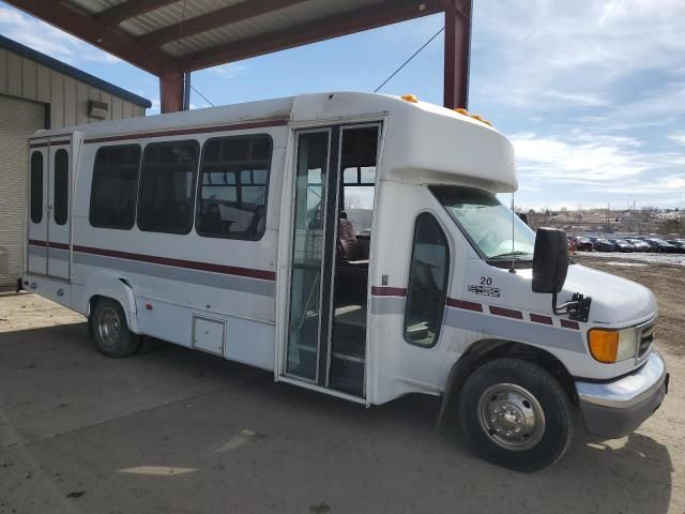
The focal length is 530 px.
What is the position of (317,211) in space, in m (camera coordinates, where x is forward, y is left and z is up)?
(4.69, 0.22, 0.40)

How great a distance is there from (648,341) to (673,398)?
88.3 inches

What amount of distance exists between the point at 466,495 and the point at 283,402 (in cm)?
214

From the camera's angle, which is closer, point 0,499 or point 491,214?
point 0,499

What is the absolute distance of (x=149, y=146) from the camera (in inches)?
233

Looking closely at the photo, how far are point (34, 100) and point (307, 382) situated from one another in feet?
32.5

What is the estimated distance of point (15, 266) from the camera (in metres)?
11.3

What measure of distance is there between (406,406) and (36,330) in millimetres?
5857

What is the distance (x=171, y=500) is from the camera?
3.35 metres

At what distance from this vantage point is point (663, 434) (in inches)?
186

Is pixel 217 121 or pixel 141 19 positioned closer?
pixel 217 121

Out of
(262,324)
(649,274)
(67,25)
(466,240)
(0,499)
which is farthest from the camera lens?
(649,274)

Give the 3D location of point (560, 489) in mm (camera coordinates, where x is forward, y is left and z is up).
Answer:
(3674, -1519, -1624)

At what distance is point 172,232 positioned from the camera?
5648 millimetres

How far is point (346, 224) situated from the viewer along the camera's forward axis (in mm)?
5992

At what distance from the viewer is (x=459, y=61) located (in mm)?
8766

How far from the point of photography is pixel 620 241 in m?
56.0

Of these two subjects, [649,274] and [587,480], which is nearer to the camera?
[587,480]

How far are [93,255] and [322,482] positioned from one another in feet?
14.5

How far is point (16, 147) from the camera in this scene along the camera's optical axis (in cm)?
1112

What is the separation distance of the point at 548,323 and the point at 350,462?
1774 mm

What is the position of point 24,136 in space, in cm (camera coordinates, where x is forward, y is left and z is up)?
(1119, 676, 256)

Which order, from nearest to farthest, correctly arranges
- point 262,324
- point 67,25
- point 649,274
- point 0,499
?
point 0,499, point 262,324, point 67,25, point 649,274
